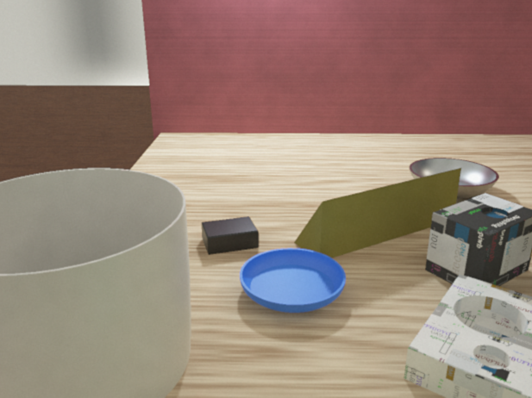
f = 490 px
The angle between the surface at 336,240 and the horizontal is 90°.
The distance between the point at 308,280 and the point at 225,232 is 8.3 centimetres.
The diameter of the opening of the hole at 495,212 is 2.0 centimetres.
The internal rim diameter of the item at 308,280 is 7.1 centimetres.
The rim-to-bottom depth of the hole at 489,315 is 1.5 centimetres.
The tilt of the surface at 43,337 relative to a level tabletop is 89°.
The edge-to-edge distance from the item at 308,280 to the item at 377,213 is 0.9 centimetres.
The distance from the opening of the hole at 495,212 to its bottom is 0.4 centimetres.
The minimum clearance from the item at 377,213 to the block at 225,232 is 3.1 centimetres.
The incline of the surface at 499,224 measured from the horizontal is 0°.
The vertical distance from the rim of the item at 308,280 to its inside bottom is 1.0 centimetres.
